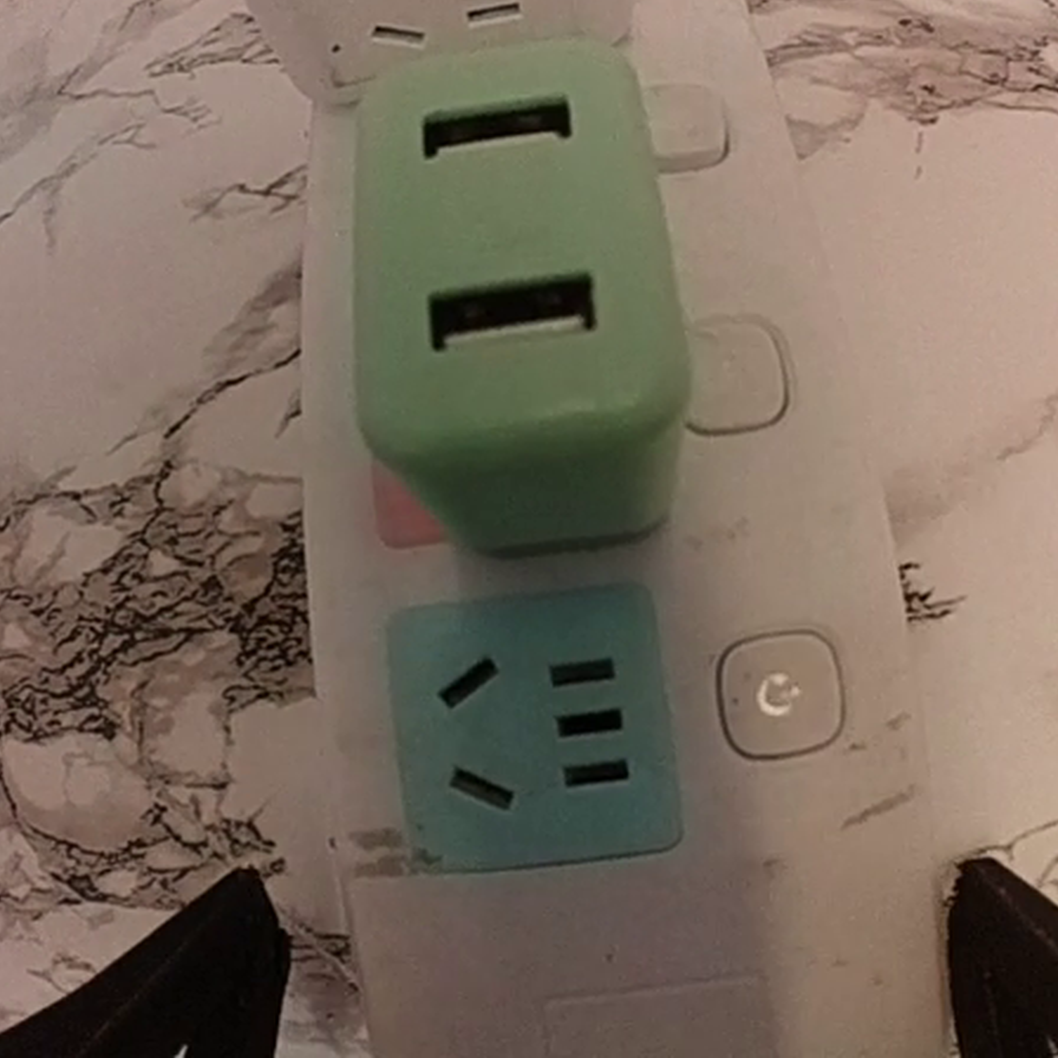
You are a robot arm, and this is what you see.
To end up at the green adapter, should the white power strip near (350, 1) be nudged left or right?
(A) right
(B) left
(A) right
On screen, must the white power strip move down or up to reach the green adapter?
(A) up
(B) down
(B) down
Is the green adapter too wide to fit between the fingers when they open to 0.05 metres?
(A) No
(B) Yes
(A) No
